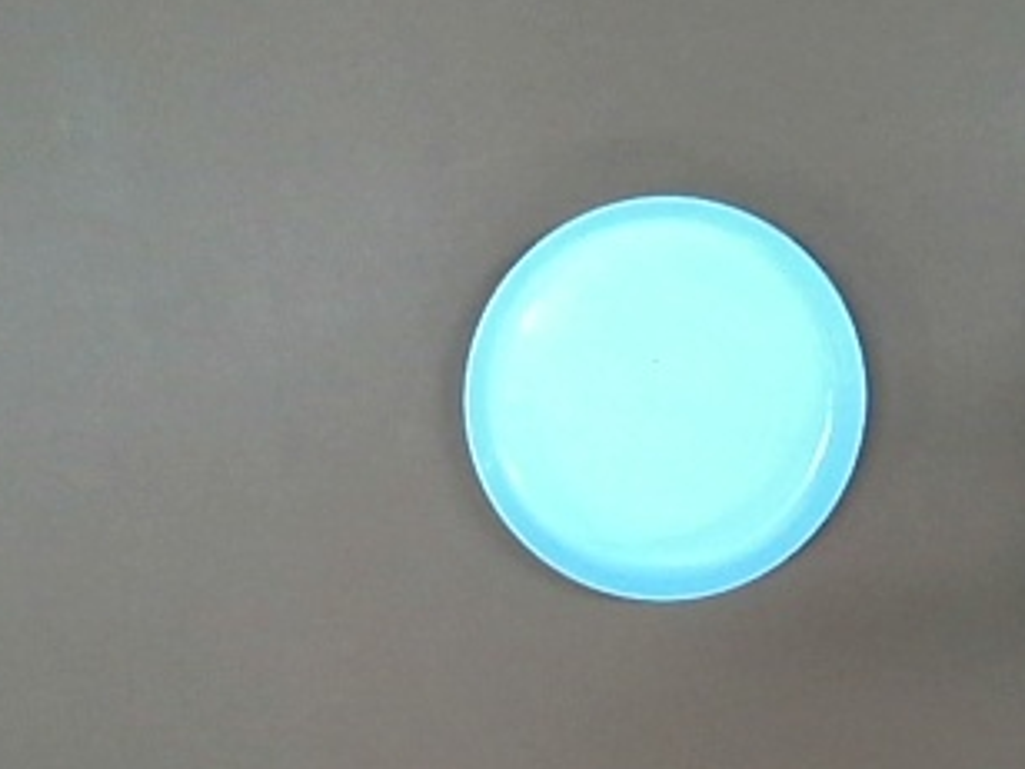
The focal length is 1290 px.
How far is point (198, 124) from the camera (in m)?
0.594
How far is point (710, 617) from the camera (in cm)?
63.5
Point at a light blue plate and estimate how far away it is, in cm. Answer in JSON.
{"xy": [667, 397], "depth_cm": 60.9}
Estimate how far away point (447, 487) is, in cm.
62.5
